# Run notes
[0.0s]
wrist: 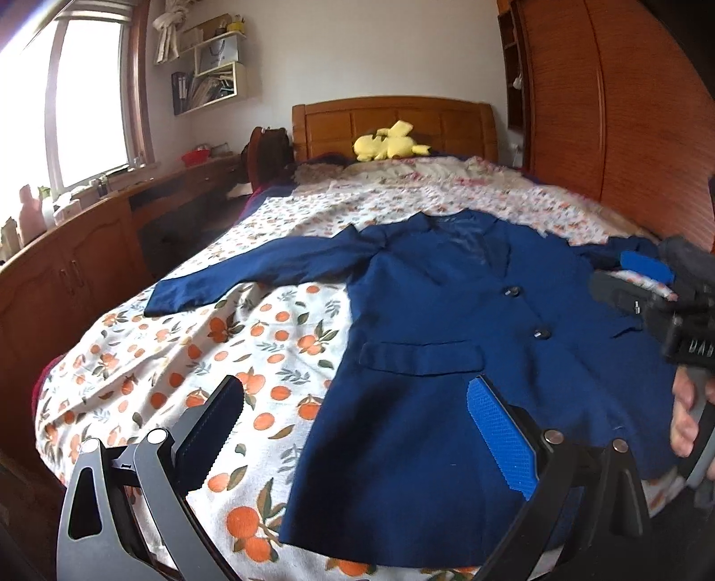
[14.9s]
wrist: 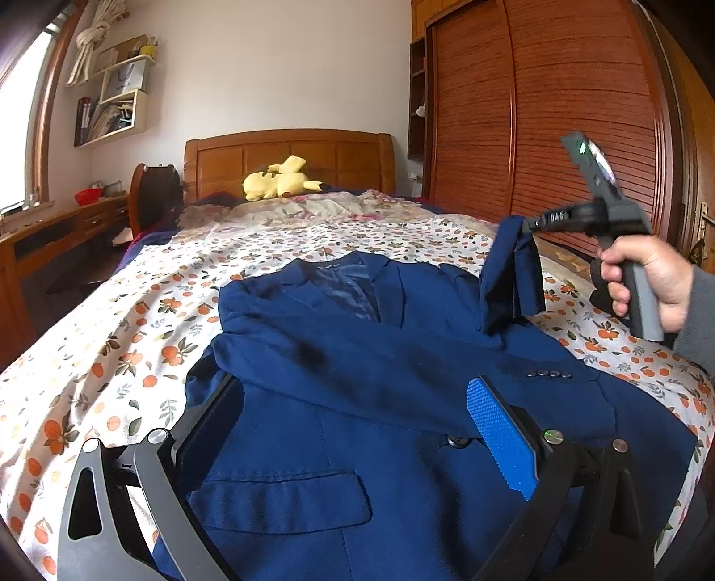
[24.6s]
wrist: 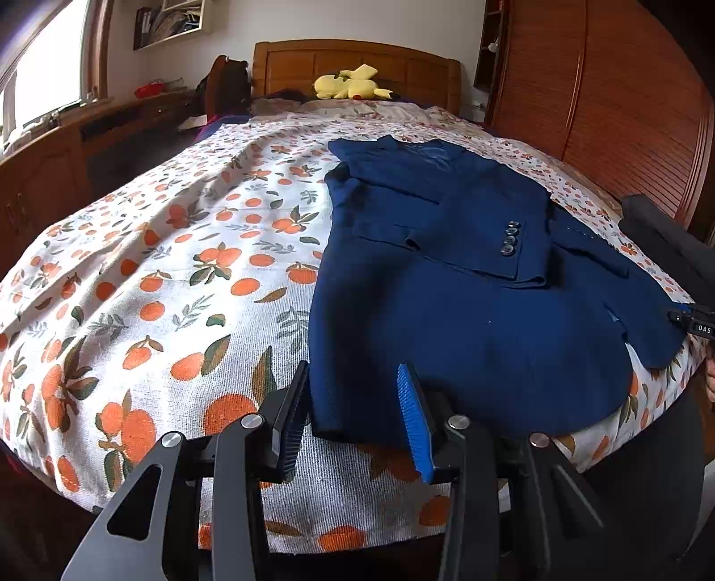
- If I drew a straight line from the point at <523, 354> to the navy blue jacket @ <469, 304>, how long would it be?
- roughly 2.1 inches
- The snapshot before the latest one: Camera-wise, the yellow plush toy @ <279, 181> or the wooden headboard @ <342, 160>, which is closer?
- the yellow plush toy
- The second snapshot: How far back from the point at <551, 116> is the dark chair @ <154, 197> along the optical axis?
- roughly 12.7 inches
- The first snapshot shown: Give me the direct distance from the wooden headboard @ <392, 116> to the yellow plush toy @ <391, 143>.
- roughly 11.5 inches
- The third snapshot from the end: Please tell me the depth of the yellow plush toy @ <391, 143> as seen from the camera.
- roughly 60.7 inches
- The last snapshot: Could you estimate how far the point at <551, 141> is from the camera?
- roughly 37.1 inches
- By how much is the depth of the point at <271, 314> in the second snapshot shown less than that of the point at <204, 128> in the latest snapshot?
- 18.5 inches
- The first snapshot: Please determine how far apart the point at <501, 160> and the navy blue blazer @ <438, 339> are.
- roughly 85.2 inches
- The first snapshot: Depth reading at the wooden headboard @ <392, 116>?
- roughly 63.3 inches
